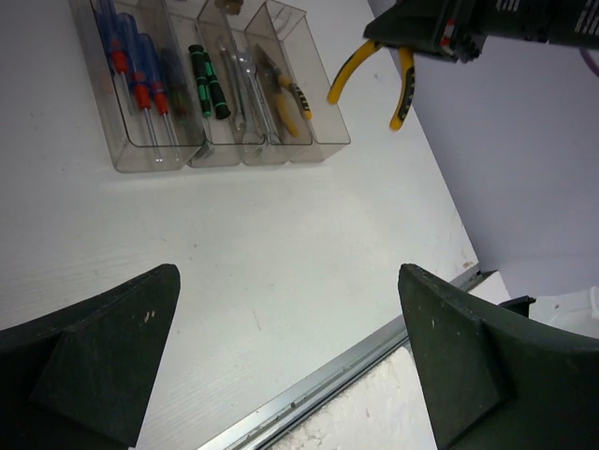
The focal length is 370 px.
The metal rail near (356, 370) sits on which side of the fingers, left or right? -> Right, no doubt.
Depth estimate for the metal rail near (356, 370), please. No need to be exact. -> 48 centimeters, roughly.
